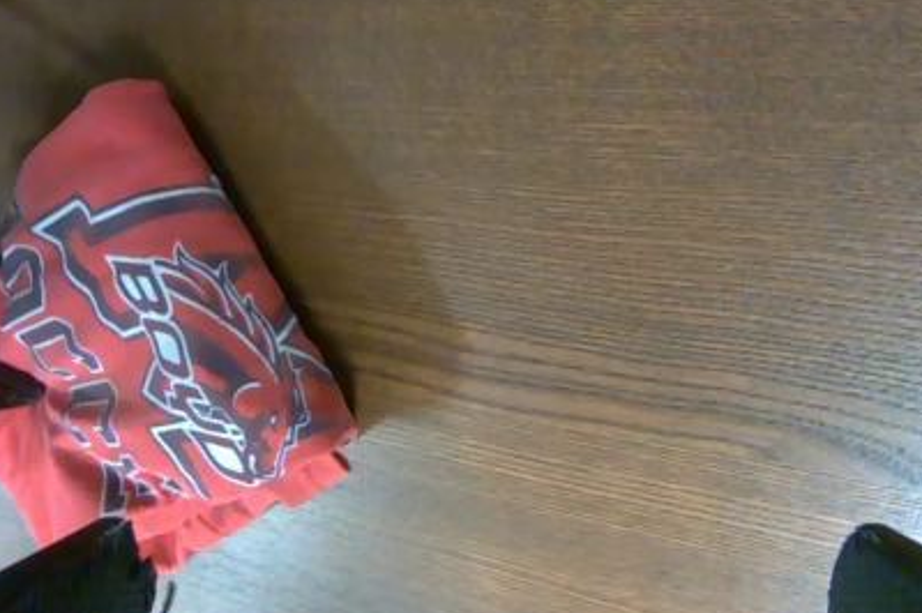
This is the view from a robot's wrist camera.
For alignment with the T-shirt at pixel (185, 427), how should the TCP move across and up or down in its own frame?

Left 0.116 m / down 0.095 m.

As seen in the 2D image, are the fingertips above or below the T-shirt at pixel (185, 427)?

Below.

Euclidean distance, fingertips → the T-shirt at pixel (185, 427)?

Approx. 0.220 m.

